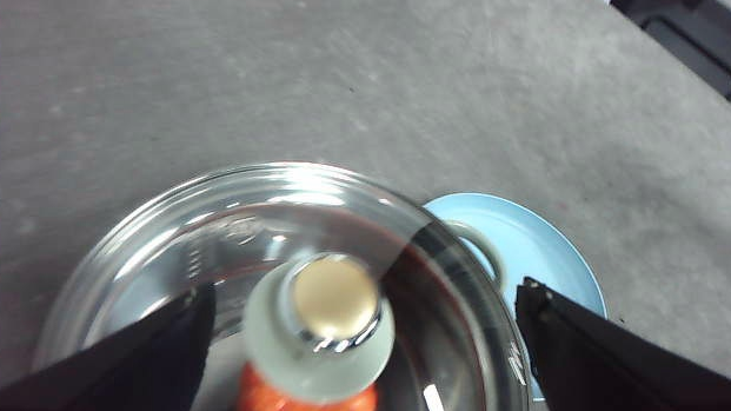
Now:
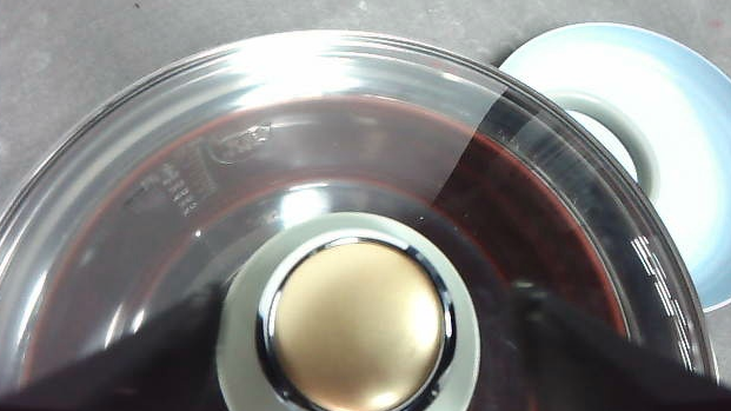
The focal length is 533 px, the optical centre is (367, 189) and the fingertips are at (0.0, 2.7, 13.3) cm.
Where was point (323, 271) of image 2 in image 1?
[318, 270]
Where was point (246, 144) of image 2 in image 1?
[247, 231]
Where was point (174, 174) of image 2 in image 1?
[195, 243]
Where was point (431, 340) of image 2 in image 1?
[370, 310]
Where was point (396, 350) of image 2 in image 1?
[352, 310]
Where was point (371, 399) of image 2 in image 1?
[338, 331]
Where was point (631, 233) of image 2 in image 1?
[492, 317]
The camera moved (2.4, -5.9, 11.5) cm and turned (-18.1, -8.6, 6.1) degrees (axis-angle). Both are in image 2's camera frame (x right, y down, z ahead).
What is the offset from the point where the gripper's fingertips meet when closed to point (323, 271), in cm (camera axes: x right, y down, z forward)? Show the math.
Match in image 1: (318, 270)
Lens distortion: small
Without the rotation = (318, 270) rotated by (18.1, 8.6, -6.1) degrees = (399, 101)
Parallax in y = 101 − 271 = -170 px
Pixels from centre = 101 − 189 = -88 px
Depth = (focal length × move down − pixels from centre × move ahead) / parallax = (533 × (-5.9) − (-88) × 11.5) / (-170) = (-3144.7 − (-1012)) / (-170) = -2132.7 / (-170) = 12.5 cm
Right of the camera = (x − centre x) × depth / focal length = (323 − 367) × 12.5 / 533 = -1.0 cm
Down from the camera = (y − centre y) × depth / focal length = (271 − 189) × 12.5 / 533 = 1.9 cm
Offset = (right, down, depth) − fingertips = (-1.0, 1.9, 12.5) − (0.0, 2.7, 13.3) = (-1.0, -0.8, -0.8) cm
Between the fingers? yes
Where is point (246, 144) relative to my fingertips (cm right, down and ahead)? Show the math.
Match in image 1: (247, 231)
Lens distortion: small
Without the rotation = (247, 231) rotated by (18.1, 8.6, -6.1) degrees = (324, 70)
Parallax in x = 324 − 246 = 78 px
Pixels from centre = 324 − 367 = -43 px
Depth = (focal length × move right − pixels from centre × move ahead) / parallax = (533 × 2.4 − (-43) × 11.5) / 78 = (1279.2 − (-494.5)) / 78 = 1773.7 / 78 = 22.7 cm
Right of the camera = (x − centre x) × depth / focal length = (246 − 367) × 22.7 / 533 = -5.2 cm
Down from the camera = (y − centre y) × depth / focal length = (144 − 189) × 22.7 / 533 = -1.9 cm
Offset = (right, down, depth) − fingertips = (-5.2, -1.9, 22.7) − (0.0, 2.7, 13.3) = (-5.2, -4.6, 9.4) cm
Between the fingers? no
